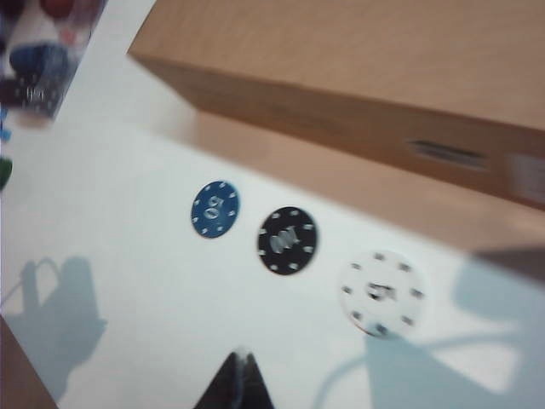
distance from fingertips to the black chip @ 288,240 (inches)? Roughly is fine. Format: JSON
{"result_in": 5}
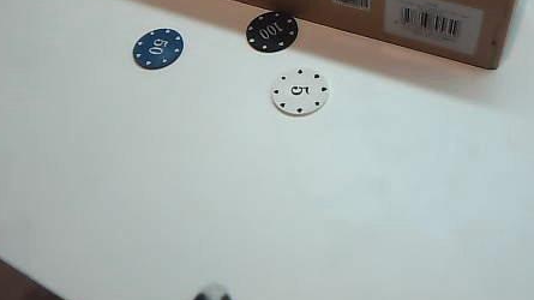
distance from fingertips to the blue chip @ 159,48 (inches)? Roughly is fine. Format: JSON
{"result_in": 13}
